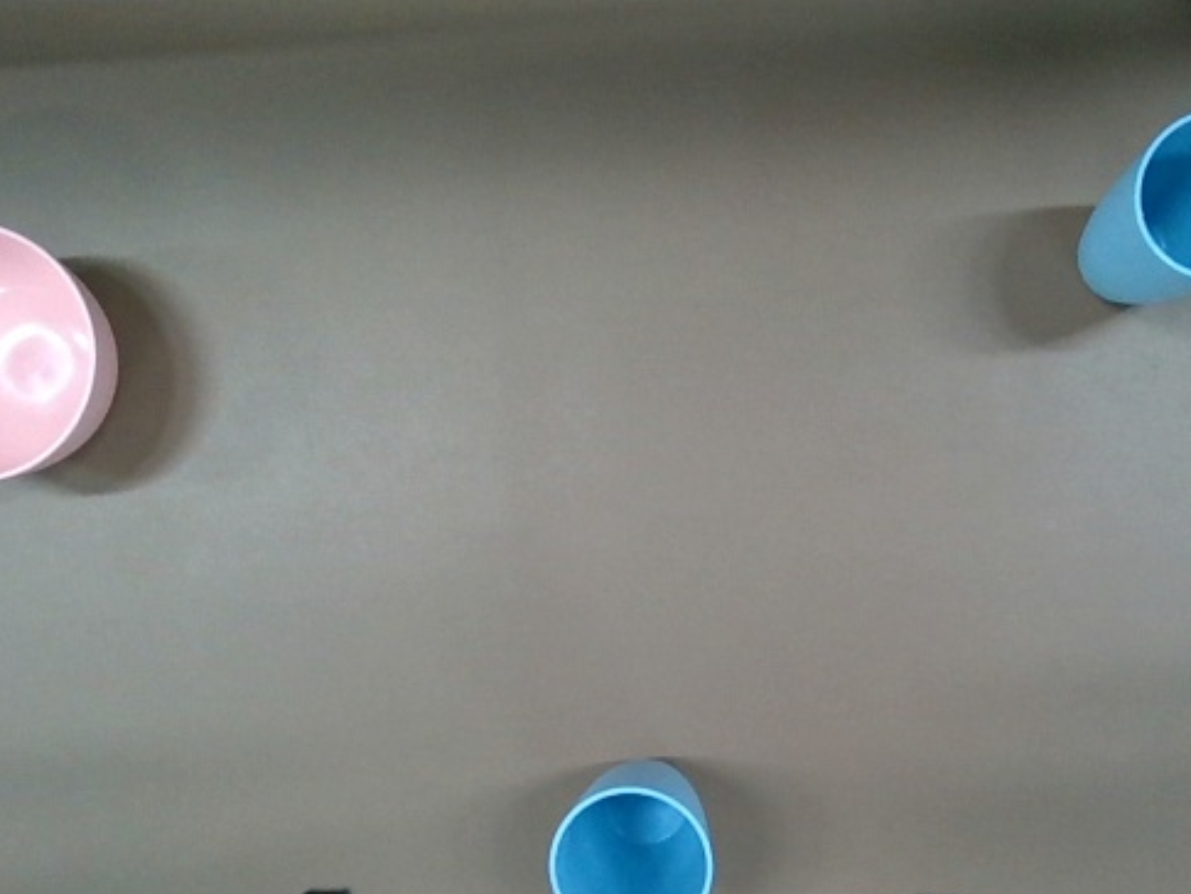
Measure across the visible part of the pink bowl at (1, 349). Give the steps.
Actual size ≈ 13.0 cm
Edges: (15, 234), (15, 475)
Size in the image = 475 − 234 = 241 px
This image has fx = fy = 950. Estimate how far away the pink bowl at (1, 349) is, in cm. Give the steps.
Depth = focal length × actual size / size in the image = 950 × 13.0 / 241 = 51.2 cm
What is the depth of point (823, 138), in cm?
53.6
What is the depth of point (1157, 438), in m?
0.544
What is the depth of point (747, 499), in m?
0.548
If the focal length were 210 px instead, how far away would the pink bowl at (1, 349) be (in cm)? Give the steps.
Depth = focal length × actual size / size in the image = 210 × 13.0 / 241 = 11.3 cm
